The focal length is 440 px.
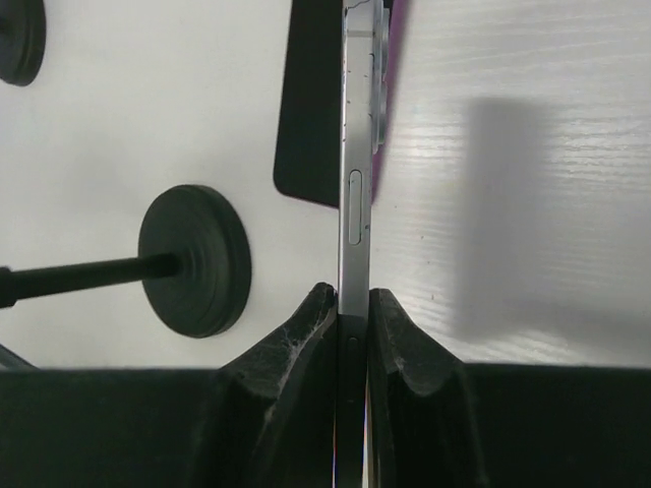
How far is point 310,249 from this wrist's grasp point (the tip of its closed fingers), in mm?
123

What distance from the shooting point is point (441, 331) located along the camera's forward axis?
0.728 feet

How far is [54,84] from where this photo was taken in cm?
45.0

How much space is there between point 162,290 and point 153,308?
0.070ft

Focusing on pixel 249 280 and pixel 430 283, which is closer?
pixel 430 283

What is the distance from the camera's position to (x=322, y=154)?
251mm

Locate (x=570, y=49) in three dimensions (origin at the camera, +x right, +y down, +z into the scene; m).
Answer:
(0.103, -0.082, 0.176)

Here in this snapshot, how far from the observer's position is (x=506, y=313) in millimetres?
201

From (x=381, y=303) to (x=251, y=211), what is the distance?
193 millimetres

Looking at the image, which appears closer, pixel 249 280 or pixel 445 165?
pixel 445 165

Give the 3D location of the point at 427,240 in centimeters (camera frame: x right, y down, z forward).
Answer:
(5.3, -0.2, 22.2)

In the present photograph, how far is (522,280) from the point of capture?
19.5 cm

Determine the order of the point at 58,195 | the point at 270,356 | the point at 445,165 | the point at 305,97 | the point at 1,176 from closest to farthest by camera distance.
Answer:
the point at 270,356 → the point at 445,165 → the point at 305,97 → the point at 58,195 → the point at 1,176

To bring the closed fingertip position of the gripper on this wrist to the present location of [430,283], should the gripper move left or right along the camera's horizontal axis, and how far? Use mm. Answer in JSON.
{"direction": "right", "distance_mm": 45}

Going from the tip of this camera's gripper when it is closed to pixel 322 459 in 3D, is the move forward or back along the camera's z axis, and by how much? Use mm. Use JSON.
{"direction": "back", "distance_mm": 56}

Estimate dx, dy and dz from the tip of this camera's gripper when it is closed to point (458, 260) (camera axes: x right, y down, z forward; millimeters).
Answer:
(56, -9, 64)

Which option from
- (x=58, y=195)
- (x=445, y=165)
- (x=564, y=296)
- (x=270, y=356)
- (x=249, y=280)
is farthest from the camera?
(x=58, y=195)

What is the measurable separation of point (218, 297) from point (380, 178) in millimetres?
142

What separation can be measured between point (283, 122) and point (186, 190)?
96mm

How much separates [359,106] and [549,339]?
0.146 meters

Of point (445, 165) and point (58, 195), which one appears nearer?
point (445, 165)

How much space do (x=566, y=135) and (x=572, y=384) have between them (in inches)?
7.06

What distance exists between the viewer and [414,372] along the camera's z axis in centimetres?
7.5

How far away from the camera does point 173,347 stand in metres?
0.365

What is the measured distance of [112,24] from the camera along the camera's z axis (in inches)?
14.98

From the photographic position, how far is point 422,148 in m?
0.220

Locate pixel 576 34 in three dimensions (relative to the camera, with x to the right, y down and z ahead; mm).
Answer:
(105, -88, 174)
